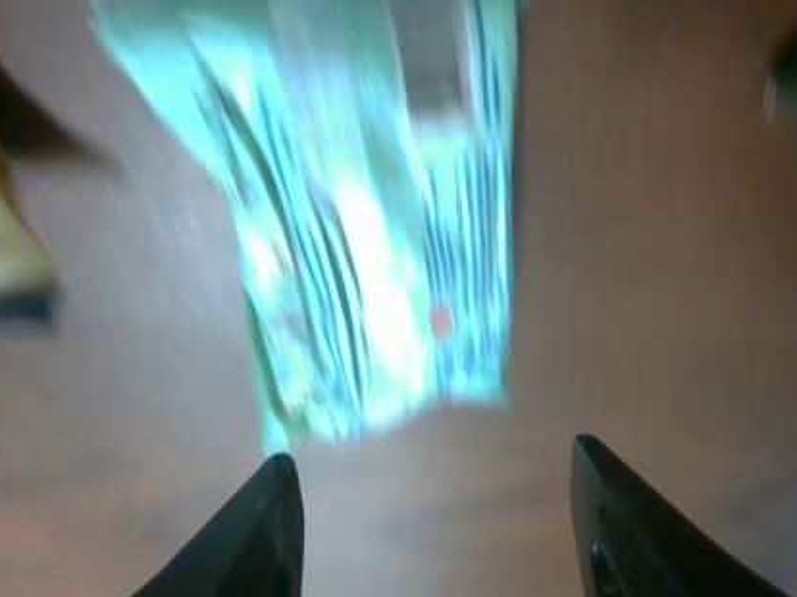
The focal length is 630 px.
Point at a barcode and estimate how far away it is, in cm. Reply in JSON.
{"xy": [428, 8], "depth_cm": 11.7}
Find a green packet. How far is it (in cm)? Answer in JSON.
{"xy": [312, 47], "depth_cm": 11.5}
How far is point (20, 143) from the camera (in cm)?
14.4
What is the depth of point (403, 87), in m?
0.120
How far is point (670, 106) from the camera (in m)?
0.152
